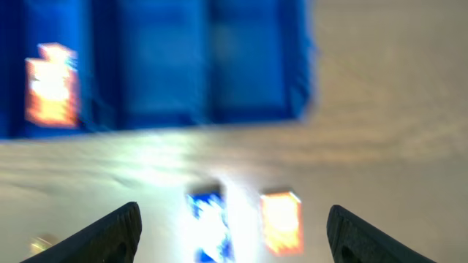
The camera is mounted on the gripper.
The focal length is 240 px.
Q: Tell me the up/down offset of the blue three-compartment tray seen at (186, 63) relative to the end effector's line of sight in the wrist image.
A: In the wrist camera image, the vertical offset of the blue three-compartment tray seen at (186, 63) from the gripper's pointing line is 0.9 inches up.
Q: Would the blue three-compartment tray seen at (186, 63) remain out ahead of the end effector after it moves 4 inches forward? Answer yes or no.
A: Yes.
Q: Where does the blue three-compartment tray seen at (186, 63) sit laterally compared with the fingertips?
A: The off-center distance of the blue three-compartment tray seen at (186, 63) from the gripper centerline is 2.5 inches to the left.
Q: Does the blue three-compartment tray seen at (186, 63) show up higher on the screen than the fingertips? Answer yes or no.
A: Yes.
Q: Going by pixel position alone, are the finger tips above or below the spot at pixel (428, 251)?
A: In the picture, the finger tips are above the spot at pixel (428, 251).
